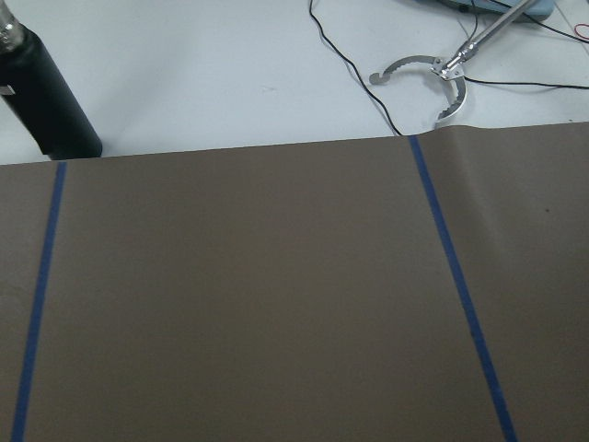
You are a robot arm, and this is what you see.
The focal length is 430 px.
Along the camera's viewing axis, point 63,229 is 46.0cm out.
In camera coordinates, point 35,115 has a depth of 51.8cm.
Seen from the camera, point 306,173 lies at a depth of 49.4cm.
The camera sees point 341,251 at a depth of 44.4cm.
